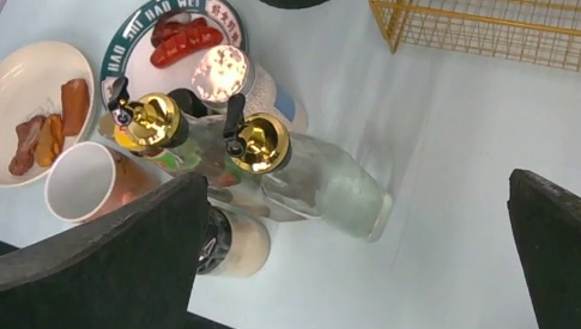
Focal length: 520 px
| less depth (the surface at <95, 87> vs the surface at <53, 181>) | the surface at <53, 181> |
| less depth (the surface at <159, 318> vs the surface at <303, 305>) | the surface at <159, 318> |
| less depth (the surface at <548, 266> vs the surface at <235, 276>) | the surface at <548, 266> |
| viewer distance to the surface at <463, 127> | 20.3 in |
